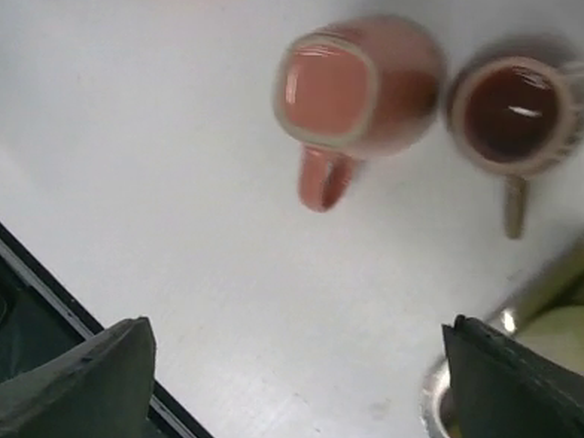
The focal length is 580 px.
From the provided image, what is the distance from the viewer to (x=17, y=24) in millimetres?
399

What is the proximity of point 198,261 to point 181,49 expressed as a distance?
13.1cm

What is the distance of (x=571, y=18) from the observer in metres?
0.270

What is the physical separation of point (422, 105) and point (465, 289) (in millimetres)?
107

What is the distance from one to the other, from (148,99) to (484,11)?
204mm

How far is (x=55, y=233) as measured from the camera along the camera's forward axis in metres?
0.427

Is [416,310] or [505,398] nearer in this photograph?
[505,398]

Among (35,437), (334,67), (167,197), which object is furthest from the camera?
(167,197)

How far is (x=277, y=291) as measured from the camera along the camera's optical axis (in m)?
0.363

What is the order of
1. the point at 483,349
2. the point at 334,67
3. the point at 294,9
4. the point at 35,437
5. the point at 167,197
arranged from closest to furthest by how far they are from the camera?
the point at 35,437 → the point at 483,349 → the point at 334,67 → the point at 294,9 → the point at 167,197

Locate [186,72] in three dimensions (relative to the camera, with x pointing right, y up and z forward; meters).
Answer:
(-0.063, 0.087, 0.356)

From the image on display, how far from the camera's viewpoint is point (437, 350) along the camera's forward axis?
32.9cm

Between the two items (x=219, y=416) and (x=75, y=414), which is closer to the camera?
(x=75, y=414)

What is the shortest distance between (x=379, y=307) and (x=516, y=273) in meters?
0.080

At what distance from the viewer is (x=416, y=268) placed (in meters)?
0.324

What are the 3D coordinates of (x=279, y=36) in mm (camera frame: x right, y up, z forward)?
(-7, 100, 328)

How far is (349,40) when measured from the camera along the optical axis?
229mm

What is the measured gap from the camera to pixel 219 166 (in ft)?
1.181

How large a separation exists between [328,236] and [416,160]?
0.068 m

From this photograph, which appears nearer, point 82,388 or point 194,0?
point 82,388

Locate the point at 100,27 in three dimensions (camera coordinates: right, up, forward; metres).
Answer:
(-0.119, 0.119, 0.373)

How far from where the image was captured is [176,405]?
1.388 ft

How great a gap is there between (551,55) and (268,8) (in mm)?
150
